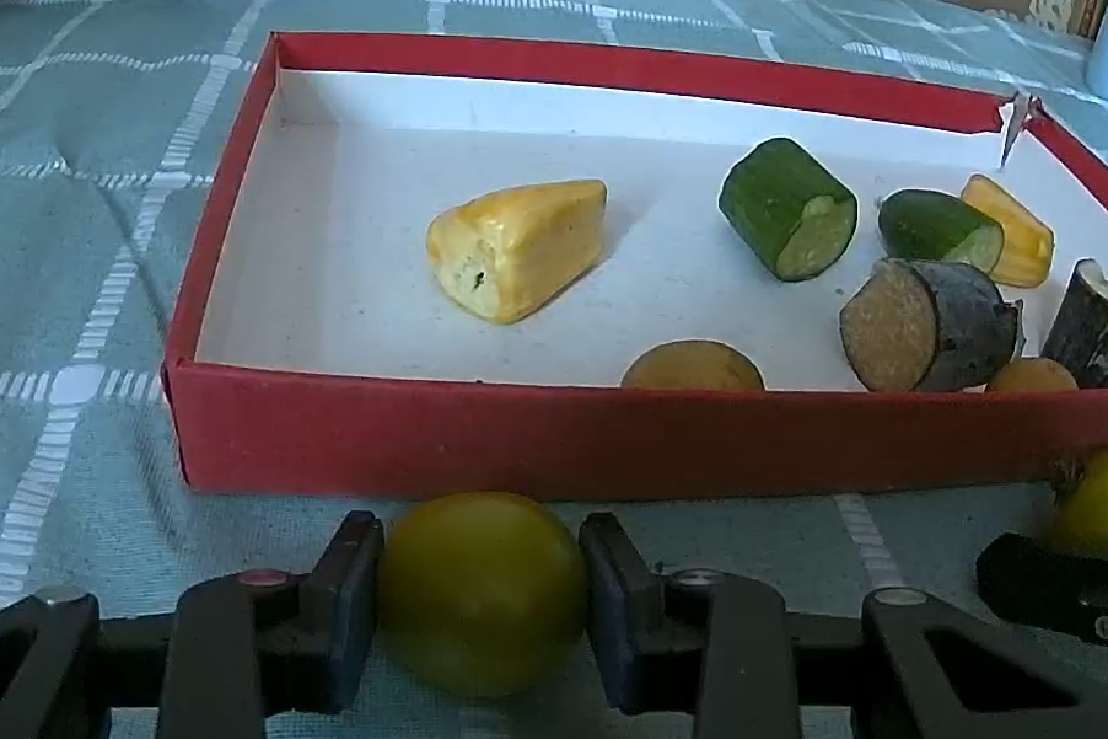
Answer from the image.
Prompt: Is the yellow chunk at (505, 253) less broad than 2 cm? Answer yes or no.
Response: No

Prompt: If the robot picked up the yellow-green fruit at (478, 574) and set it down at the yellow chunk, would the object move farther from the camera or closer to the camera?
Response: Farther

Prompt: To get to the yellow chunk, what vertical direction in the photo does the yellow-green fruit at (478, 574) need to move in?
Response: Up

